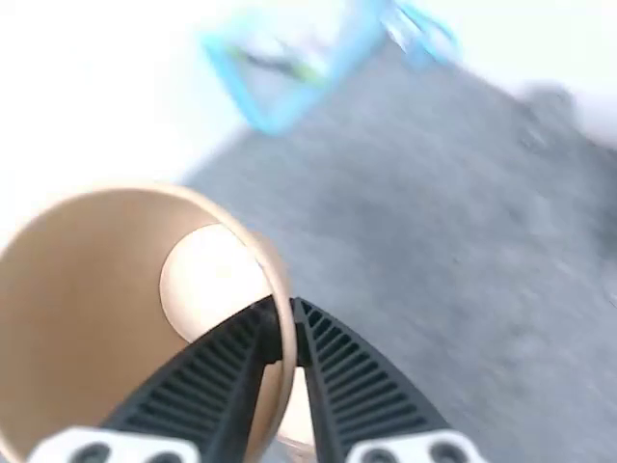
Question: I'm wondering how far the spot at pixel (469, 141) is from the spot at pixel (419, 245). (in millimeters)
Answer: About 116 millimeters, straight-line.

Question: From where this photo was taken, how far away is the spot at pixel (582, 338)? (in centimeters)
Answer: Estimated at 31.7 centimeters.

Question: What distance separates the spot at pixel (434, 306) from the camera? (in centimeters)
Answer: The depth is 35.5 centimeters.

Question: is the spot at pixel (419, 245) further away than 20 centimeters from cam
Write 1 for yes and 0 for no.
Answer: 1

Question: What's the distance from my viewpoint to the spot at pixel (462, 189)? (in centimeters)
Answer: 39.3 centimeters or so.

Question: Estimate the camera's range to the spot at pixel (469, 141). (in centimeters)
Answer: Estimated at 41.3 centimeters.

